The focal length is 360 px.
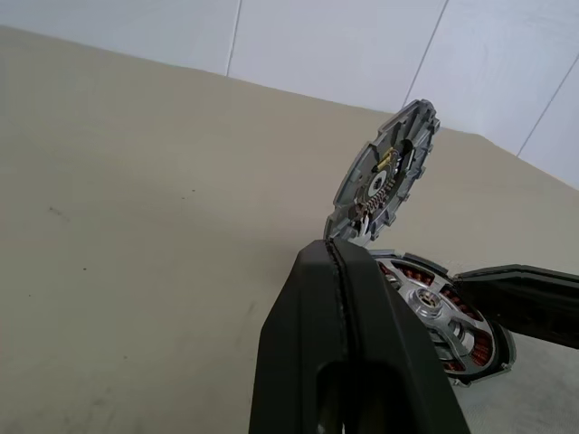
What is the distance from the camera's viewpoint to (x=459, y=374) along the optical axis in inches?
6.23

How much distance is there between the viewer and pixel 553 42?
803 mm

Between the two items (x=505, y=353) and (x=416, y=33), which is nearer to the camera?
(x=505, y=353)

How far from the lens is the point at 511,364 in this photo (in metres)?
0.168

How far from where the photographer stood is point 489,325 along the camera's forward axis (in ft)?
0.629

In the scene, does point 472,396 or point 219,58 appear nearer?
point 472,396

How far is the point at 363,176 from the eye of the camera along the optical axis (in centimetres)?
15.7

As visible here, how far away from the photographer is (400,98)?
789 millimetres

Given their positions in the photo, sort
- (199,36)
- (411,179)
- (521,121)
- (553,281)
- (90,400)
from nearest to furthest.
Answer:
(90,400) < (553,281) < (411,179) < (199,36) < (521,121)

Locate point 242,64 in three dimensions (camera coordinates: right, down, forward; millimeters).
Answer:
(-95, -305, 674)

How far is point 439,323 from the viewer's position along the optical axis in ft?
0.604

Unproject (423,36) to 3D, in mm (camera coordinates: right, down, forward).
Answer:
(273, -390, 728)

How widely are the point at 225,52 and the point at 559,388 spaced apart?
0.676m

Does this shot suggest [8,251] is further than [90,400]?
Yes

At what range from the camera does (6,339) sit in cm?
14.2

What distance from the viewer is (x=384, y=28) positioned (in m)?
0.701

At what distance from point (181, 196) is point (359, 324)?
23.0cm

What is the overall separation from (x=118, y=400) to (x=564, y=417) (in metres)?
0.220

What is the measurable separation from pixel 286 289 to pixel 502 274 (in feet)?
0.499

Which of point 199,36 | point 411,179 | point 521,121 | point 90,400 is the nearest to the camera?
point 90,400

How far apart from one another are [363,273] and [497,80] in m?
0.948

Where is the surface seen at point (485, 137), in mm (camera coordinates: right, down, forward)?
(485, -215, 884)

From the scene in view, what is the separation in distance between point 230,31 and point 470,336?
25.50 inches
